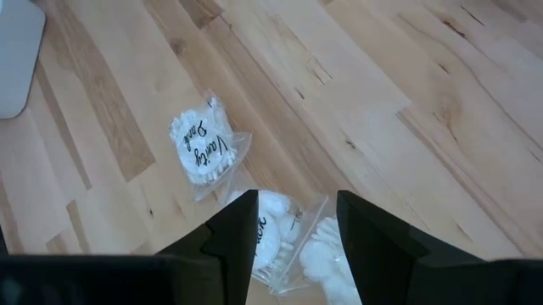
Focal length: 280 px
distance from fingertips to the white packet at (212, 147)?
around 18.6 cm
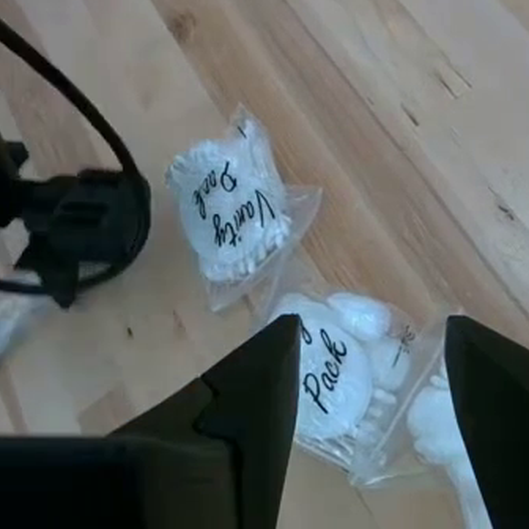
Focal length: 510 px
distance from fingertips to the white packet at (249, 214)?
around 18.1 cm
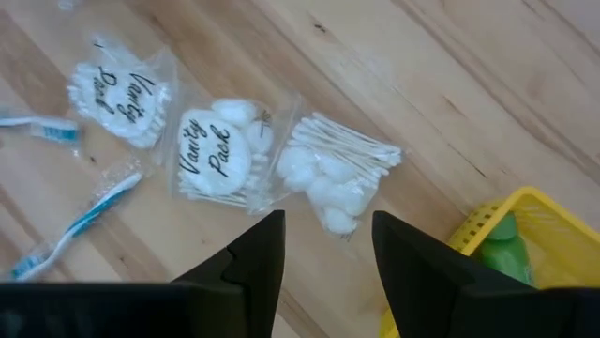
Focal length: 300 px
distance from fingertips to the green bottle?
around 15.8 cm
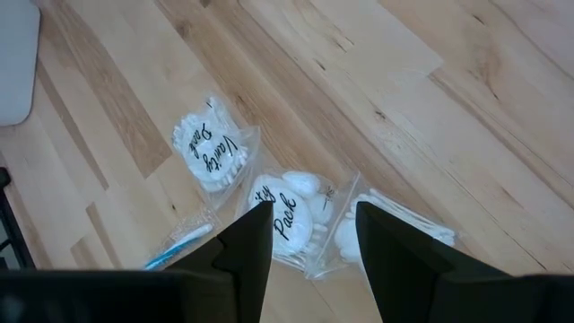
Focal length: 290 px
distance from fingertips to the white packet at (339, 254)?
around 15.2 cm
